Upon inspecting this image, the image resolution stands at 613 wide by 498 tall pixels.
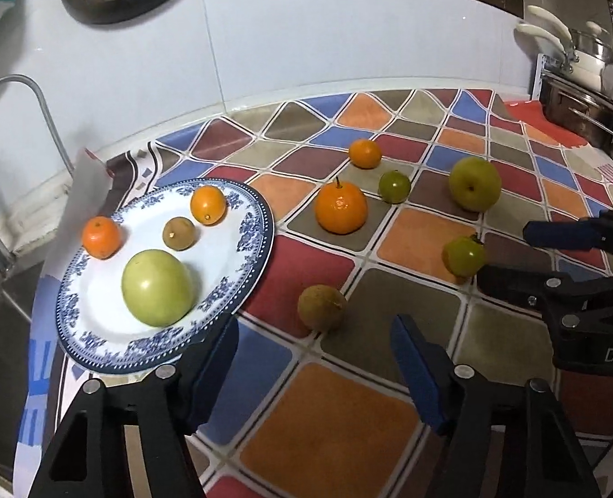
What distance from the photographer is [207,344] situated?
88mm

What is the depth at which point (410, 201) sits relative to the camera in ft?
0.764

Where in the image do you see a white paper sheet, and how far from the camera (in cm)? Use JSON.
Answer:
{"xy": [86, 193], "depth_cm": 27.1}

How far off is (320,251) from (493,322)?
0.426ft

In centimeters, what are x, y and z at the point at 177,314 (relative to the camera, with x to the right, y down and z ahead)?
(-8.0, 4.0, 15.4)

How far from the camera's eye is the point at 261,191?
26.7 centimetres

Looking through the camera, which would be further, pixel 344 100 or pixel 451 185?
pixel 344 100

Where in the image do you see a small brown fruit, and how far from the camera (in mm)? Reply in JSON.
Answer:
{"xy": [322, 307], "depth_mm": 142}

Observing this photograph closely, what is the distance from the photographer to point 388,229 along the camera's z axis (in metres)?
0.209

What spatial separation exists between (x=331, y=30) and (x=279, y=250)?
0.348 m

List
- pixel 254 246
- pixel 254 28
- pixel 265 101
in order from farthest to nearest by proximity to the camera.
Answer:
1. pixel 265 101
2. pixel 254 28
3. pixel 254 246

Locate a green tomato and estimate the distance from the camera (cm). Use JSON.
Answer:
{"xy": [464, 255], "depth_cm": 15.4}

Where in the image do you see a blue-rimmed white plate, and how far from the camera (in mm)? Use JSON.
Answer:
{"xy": [255, 220], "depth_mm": 217}

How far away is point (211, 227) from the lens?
0.230 meters

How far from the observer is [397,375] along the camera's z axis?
130mm

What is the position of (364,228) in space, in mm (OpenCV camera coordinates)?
(45, -16, 213)

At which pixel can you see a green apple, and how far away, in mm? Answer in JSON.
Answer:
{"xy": [158, 288], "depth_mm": 144}

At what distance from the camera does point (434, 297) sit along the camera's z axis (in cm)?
16.0

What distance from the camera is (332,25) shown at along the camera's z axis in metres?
0.311

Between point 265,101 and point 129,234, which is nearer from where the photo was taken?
point 129,234

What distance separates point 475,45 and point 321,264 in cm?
55.4

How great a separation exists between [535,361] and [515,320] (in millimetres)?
32
